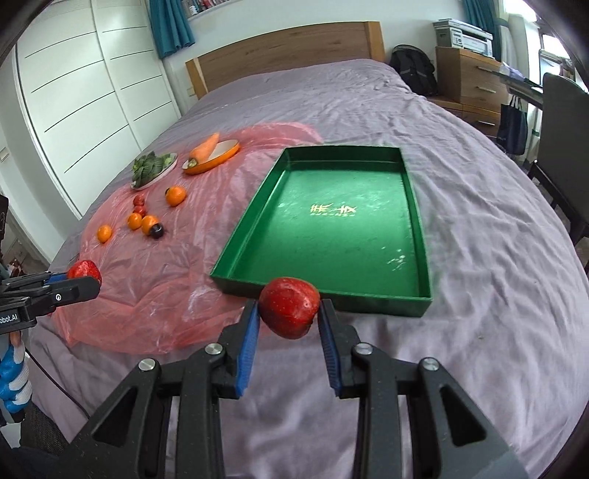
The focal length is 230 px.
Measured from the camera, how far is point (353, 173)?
36.2cm

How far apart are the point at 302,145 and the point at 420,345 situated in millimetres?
433

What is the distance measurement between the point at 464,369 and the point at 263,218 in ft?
1.02

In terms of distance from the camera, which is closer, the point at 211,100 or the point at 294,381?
the point at 294,381

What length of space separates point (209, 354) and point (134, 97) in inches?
76.02

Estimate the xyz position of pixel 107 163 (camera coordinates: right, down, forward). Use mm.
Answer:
(-1142, -529, 1031)

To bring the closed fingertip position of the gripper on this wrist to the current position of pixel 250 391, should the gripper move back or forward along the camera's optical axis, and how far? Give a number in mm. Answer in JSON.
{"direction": "forward", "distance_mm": 36}

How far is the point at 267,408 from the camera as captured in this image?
15.1cm

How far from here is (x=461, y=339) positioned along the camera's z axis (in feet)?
0.48

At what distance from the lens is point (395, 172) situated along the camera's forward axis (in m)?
0.34

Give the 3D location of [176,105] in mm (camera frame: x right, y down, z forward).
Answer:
(-1041, -1327, 1631)

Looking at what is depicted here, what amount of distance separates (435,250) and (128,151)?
1742 mm

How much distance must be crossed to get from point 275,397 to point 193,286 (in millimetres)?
163

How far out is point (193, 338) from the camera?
8.24 inches

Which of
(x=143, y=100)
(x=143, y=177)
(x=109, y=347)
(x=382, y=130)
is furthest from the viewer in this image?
(x=143, y=100)

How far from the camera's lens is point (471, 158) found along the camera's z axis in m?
0.32

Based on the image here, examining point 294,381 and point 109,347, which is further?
point 109,347

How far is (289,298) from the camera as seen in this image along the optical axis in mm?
107

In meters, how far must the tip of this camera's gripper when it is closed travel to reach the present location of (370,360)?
0.07

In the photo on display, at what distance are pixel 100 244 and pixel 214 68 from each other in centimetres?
171.6

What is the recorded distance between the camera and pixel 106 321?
254mm

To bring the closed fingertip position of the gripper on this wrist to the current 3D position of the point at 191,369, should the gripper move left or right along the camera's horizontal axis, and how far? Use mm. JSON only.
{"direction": "left", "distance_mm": 34}

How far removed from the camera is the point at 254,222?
31.9 cm

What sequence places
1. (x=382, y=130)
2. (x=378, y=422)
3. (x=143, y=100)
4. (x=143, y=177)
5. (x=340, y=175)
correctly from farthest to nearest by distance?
(x=143, y=100), (x=143, y=177), (x=382, y=130), (x=340, y=175), (x=378, y=422)

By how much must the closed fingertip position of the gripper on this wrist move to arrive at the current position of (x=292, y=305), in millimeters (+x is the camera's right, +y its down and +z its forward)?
(1, -9, -24)

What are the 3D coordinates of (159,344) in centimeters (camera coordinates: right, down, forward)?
(-14.8, 11.2, 21.5)
